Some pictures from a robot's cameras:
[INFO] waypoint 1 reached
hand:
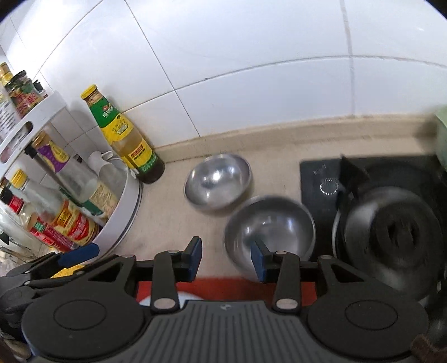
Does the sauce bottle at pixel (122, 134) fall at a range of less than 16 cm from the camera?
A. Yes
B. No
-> B
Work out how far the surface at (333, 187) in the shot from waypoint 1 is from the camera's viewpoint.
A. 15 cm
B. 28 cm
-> B
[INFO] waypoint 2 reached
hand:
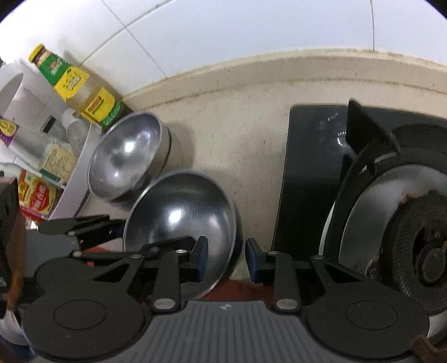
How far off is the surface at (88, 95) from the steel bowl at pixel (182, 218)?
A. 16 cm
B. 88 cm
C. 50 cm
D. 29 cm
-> D
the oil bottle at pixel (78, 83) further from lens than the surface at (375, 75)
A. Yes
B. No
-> A
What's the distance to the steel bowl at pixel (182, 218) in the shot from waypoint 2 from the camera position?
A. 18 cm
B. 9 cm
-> A
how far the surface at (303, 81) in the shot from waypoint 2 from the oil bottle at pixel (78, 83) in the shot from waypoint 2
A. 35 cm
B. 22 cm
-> A
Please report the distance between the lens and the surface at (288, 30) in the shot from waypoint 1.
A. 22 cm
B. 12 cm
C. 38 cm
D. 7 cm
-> A
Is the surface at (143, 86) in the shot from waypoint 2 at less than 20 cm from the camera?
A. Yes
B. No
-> B
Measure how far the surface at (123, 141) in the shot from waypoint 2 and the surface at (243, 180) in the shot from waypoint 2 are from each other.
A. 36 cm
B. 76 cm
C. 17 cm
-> C
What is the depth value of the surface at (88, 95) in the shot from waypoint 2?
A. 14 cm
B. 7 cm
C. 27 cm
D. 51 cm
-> C
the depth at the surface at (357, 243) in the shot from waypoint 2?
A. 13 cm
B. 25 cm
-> A
